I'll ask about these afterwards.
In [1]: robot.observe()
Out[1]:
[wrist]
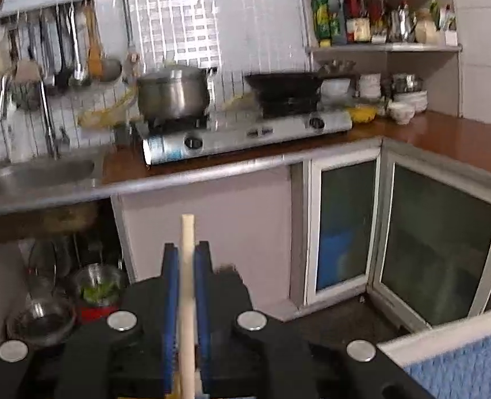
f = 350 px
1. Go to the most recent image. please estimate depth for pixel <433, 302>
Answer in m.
1.090 m, roughly.
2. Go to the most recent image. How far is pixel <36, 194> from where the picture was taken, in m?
Around 0.868 m.
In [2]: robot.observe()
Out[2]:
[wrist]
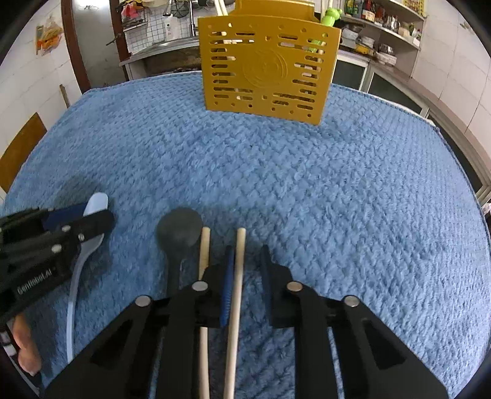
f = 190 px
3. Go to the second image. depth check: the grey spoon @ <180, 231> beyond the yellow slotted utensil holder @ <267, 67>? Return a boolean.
false
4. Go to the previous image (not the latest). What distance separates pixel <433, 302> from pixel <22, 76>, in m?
Straight line: 1.641 m.
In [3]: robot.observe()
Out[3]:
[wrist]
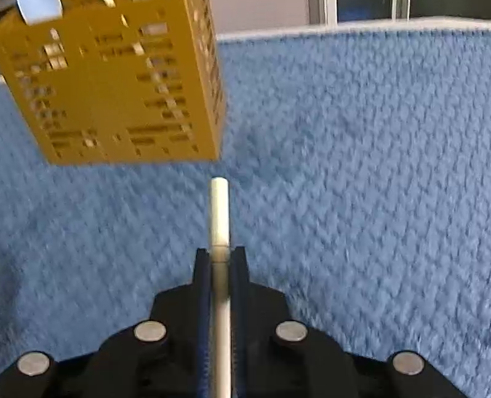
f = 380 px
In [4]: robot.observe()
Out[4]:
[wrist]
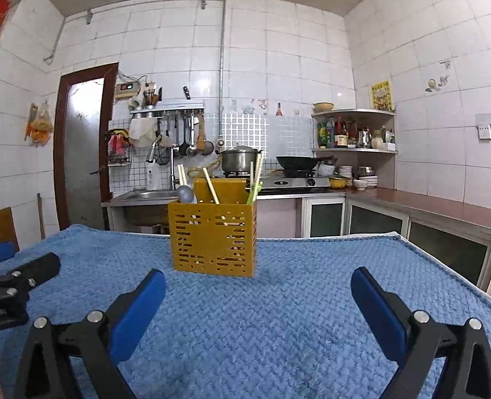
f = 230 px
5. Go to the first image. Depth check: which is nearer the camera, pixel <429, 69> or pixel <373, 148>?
Pixel <373, 148> is in front.
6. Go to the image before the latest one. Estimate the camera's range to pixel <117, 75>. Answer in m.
0.227 m.
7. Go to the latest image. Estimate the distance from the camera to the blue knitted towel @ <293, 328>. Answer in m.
Maybe 0.241 m.
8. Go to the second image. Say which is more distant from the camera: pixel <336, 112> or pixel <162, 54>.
Pixel <162, 54> is more distant.
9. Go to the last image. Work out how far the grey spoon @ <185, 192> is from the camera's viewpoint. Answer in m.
Looks like 0.431 m.
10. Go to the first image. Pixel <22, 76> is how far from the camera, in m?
About 0.996 m from the camera.
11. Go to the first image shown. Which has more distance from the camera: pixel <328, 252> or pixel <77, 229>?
pixel <328, 252>
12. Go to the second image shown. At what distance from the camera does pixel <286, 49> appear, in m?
It's 0.146 m away.
